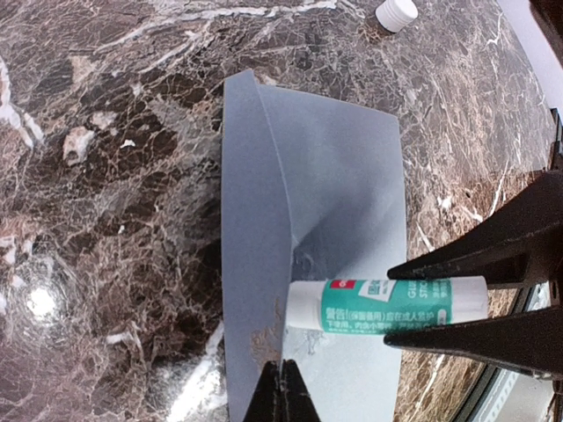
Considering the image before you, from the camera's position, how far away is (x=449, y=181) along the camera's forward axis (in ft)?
0.65

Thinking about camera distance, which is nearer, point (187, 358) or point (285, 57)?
point (187, 358)

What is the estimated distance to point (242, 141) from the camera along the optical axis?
0.404 feet

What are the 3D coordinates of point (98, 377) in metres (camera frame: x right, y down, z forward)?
(-0.076, 0.071, 0.101)

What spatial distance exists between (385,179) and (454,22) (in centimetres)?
22.8

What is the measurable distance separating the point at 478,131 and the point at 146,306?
28.5 cm

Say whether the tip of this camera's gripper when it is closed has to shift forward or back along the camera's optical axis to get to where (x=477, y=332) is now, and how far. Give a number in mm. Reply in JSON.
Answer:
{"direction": "back", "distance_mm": 18}

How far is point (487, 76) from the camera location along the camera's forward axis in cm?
25.0

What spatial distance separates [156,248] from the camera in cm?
11.7

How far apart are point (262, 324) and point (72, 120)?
114 mm

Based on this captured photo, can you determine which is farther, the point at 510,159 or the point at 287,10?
the point at 510,159

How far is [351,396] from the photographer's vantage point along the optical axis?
15.0 cm

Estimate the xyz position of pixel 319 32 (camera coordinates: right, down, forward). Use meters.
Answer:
(0.027, -0.107, 0.157)

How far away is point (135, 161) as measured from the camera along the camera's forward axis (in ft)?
0.38

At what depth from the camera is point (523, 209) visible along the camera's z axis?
7.4 cm

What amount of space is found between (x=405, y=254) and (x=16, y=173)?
20.7cm

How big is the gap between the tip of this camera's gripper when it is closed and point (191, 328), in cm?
4.7

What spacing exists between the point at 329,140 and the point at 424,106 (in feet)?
0.32

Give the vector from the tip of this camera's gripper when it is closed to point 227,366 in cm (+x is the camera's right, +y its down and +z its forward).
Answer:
(-2.4, 1.6, 3.1)

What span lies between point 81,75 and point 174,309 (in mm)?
111

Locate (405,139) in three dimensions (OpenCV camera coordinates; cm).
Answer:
(8.5, -4.7, 17.9)

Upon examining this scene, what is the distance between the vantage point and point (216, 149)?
0.13 meters

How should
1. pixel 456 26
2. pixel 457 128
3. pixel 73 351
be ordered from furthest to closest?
pixel 456 26 → pixel 457 128 → pixel 73 351

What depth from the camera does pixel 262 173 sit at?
0.380 feet

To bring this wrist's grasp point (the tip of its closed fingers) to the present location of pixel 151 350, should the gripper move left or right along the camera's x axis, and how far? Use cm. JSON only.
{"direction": "left", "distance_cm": 5.4}

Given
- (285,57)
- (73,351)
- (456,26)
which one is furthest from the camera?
(456,26)

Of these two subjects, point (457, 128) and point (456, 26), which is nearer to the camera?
point (457, 128)
